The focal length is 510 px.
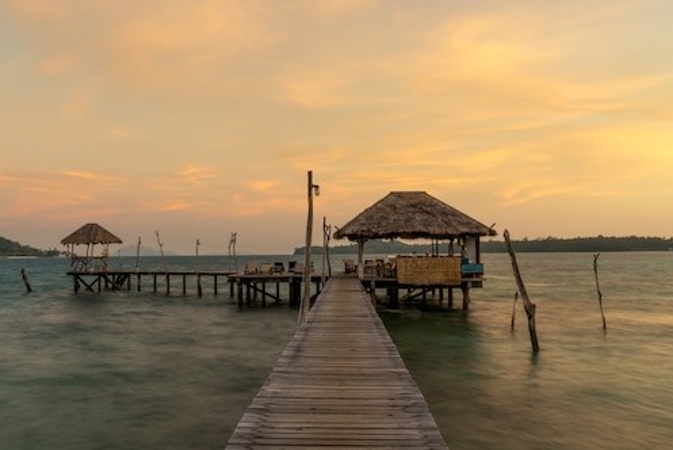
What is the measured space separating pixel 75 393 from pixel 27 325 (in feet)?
52.3

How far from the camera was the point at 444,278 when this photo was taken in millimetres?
24671

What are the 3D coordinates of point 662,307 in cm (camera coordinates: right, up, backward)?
(2132, -542, -3428)

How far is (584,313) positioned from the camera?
96.7ft

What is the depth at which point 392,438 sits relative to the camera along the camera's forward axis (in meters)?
5.04

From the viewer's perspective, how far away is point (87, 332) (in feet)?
74.9

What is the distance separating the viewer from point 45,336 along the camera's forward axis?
862 inches

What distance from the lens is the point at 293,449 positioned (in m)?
4.66

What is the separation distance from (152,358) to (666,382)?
15.7 m

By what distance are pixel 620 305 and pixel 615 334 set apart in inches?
567

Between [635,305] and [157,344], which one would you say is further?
[635,305]

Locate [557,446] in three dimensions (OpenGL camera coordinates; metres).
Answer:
(3.88, -3.91, -9.01)

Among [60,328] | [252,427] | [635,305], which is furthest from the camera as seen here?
[635,305]

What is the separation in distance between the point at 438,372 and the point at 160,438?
8.15 metres

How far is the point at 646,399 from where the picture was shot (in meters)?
12.5

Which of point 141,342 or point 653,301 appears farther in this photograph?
point 653,301

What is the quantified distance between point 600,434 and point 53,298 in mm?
41349

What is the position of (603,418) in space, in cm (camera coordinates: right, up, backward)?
(557, -405, -1079)

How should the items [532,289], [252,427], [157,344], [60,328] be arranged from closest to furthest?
1. [252,427]
2. [157,344]
3. [60,328]
4. [532,289]

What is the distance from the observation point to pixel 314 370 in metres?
7.73

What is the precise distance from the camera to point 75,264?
1818 inches

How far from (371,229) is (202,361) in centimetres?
1142
